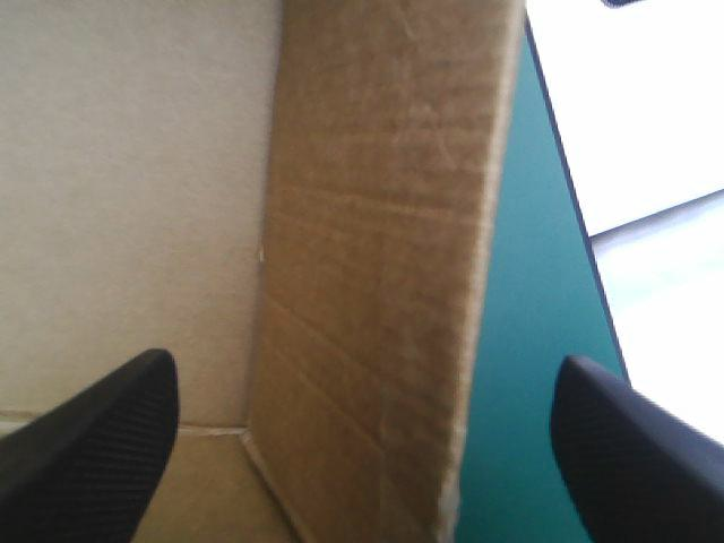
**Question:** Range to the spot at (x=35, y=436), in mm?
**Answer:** roughly 83 millimetres

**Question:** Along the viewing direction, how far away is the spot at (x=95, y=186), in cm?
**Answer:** roughly 18.1 centimetres

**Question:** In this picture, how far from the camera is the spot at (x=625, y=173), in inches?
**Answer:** roughly 14.3 inches

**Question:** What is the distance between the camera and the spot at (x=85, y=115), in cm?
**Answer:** roughly 17.8 centimetres

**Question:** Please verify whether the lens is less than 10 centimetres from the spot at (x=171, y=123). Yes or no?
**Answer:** no

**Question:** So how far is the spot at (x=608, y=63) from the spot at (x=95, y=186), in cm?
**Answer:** roughly 31.2 centimetres

